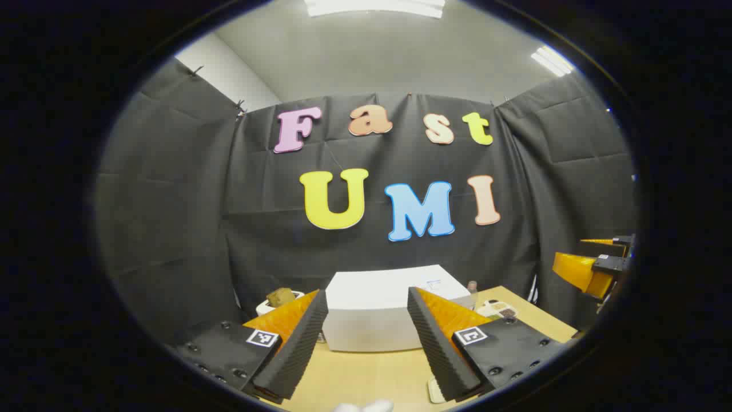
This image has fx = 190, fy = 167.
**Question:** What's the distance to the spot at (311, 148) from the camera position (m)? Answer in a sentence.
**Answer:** The distance from the camera to the spot at (311, 148) is 0.968 m.

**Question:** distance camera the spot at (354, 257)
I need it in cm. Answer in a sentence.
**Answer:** In camera coordinates, the spot at (354, 257) has a depth of 87.2 cm.

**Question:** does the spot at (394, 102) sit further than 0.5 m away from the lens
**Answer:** yes

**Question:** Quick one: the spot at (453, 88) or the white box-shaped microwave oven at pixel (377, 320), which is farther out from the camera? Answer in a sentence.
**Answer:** Depth comparison of the white box-shaped microwave oven at pixel (377, 320) and the spot at (453, 88): the farther is the spot at (453, 88).

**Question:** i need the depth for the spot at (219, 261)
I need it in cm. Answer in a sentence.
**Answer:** In this image, the depth of the spot at (219, 261) is roughly 68.6 cm.

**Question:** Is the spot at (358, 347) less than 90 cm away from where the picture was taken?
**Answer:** yes

